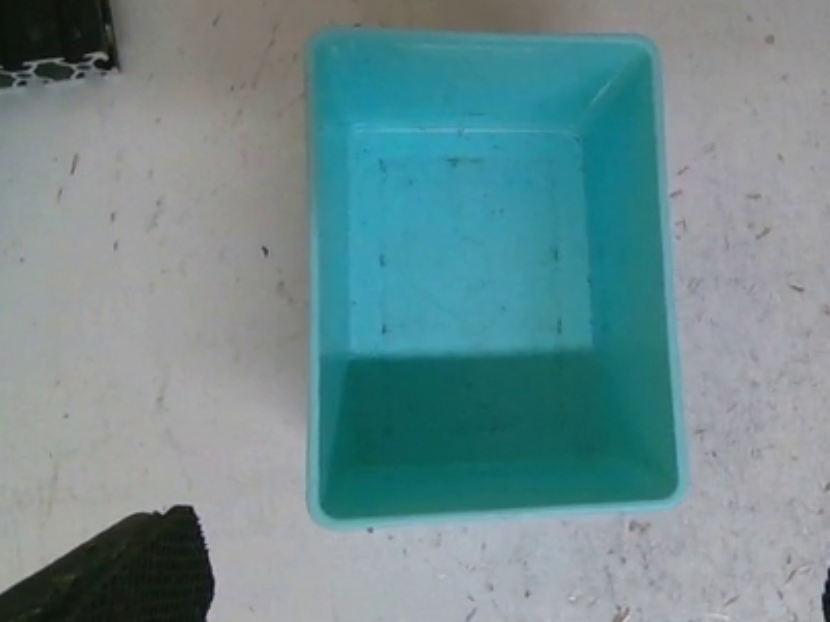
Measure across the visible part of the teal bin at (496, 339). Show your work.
Real size ~ 14.5 cm
Edges: (497, 36), (497, 513)
Size in pixels = 513 - 36 = 477 px
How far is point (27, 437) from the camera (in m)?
0.275
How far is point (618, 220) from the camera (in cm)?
28.0
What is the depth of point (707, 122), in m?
0.328
